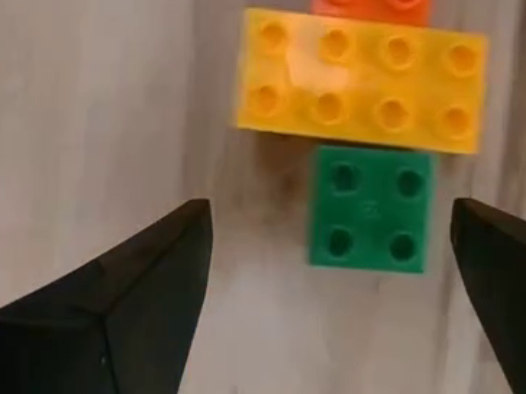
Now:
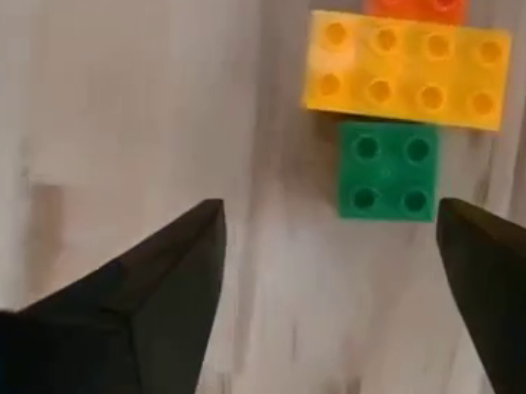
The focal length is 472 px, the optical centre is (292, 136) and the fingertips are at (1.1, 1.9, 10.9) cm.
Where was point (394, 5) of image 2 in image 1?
[345, 2]
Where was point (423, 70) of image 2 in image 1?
[382, 80]
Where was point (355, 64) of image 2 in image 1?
[298, 73]
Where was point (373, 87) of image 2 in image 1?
[320, 102]
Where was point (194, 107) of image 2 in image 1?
[112, 132]
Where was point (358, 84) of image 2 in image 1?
[302, 98]
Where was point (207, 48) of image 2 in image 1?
[127, 60]
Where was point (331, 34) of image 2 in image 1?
[267, 36]
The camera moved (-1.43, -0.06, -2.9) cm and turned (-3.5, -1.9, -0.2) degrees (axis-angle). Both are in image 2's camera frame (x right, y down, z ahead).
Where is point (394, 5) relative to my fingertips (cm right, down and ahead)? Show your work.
In image 1: (345, 2)
Lens distortion: small
With the camera's turn undone = (345, 2) rotated by (3.5, 1.9, 0.2) degrees = (363, -30)
Shift in y = -30 - 5 = -35 px
Pixels from centre = -30 - 136 = -166 px
Depth = (focal length * move down - pixels from centre * move ahead) / shift = (472 * (-0.06) - (-166) * (-2.9)) / (-35) = (-28.32 - 481.4) / (-35) = -509.72 / (-35) = 14.6 cm
Right of the camera = (x - centre x) * depth / focal length = (394 - 292) * 14.6 / 472 = 3.2 cm
Down from the camera = (y - centre y) * depth / focal length = (5 - 136) * 14.6 / 472 = -4.1 cm
From the fingertips = (right, down, depth) - fingertips = (3.2, -4.1, 14.6) - (1.1, 1.9, 10.9) = (2.1, -6.0, 3.7) cm
Between the fingers? no
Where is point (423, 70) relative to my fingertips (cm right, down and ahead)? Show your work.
In image 1: (382, 80)
Lens distortion: small
With the camera's turn undone = (382, 80) rotated by (3.5, 1.9, 0.2) degrees = (399, 50)
Shift in x = 399 - 423 = -24 px
Pixels from centre = 399 - 292 = 107 px
Depth = (focal length * move right - pixels from centre * move ahead) / shift = (472 * (-1.43) - 107 * (-2.9)) / (-24) = (-674.96 - (-310.3)) / (-24) = -364.66 / (-24) = 15.2 cm
Right of the camera = (x - centre x) * depth / focal length = (423 - 292) * 15.2 / 472 = 4.2 cm
Down from the camera = (y - centre y) * depth / focal length = (70 - 136) * 15.2 / 472 = -2.1 cm
From the fingertips = (right, down, depth) - fingertips = (4.2, -2.1, 15.2) - (1.1, 1.9, 10.9) = (3.1, -4.0, 4.3) cm
Between the fingers? no
